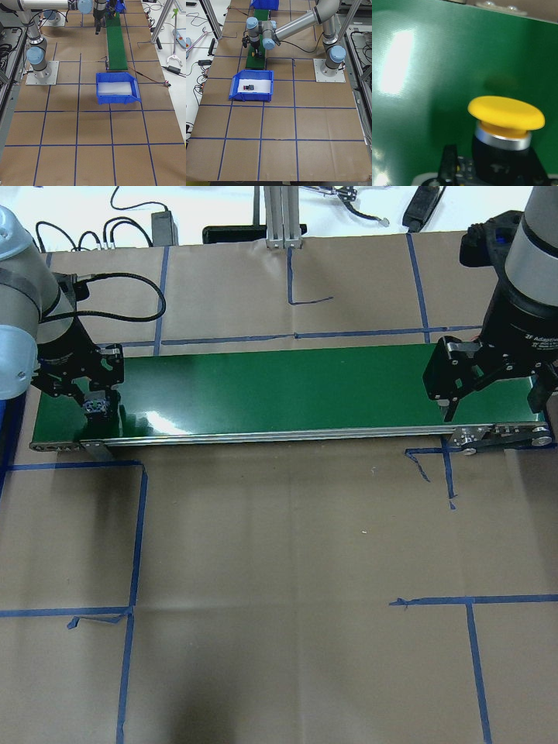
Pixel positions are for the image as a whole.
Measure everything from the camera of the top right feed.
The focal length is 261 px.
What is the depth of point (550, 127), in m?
0.17
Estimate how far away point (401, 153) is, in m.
0.17
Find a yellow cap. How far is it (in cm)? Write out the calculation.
Position in the image: (506, 113)
Endpoints: (468, 107), (543, 125)
Size in pixels = √((543 − 468)² + (125 − 107)²) = 77 px
Actual size ≈ 4.2 cm
Distance = focal length × actual size ÷ size in pixels = 261 × 4.2 ÷ 77 = 14.2 cm
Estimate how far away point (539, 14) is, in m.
0.23
